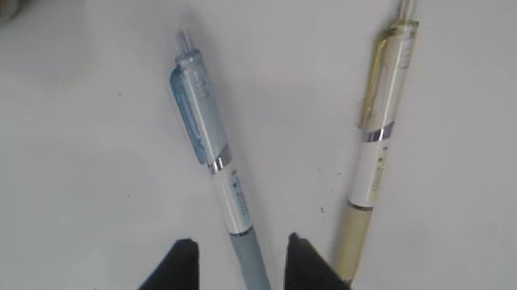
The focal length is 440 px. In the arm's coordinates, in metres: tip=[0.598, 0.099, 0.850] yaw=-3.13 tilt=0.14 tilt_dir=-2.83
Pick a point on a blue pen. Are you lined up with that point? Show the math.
Blue pen: at (218, 171)
Spot straight below the gripper: (217, 167)
Offset right in the picture: about 0.000 m
Offset up in the picture: about -0.002 m
Picture right, in the arm's axes = (cos(yaw), sin(yaw)) = (cos(-3.13), sin(-3.13)) = (-1.000, -0.012)
Picture up, in the arm's axes = (-sin(yaw), cos(yaw)) = (0.012, -1.000)
Move = offset right * picture right + offset up * picture up = 0.000 * (-1.000, -0.012) + (-0.002) * (0.012, -1.000) = (0.000, 0.002) m
New position = tip + move = (0.598, 0.099) + (0.000, 0.002) = (0.598, 0.101) m
Length of the move = sqrt(0.000^2 + 0.002^2) = 0.002 m
Lined up (within 0.02 m)? 0.002 < 0.02, so yes
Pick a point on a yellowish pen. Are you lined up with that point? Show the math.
Yellowish pen: at (378, 146)
Spot straight below the gripper: (217, 167)
Offset right in the picture: about 0.072 m
Offset up in the picture: about 0.008 m
Picture right, in the arm's axes = (cos(yaw), sin(yaw)) = (cos(-3.13), sin(-3.13)) = (-1.000, -0.012)
Picture up, in the arm's axes = (-sin(yaw), cos(yaw)) = (0.012, -1.000)
Move = offset right * picture right + offset up * picture up = 0.072 * (-1.000, -0.012) + 0.008 * (0.012, -1.000) = (-0.072, -0.009) m
New position = tip + move = (0.598, 0.099) + (-0.072, -0.009) = (0.526, 0.090) m
Length of the move = sqrt((-0.072)^2 + (-0.009)^2) = 0.073 m
Lined up (within 0.02 m)? 0.073 >= 0.02, so no
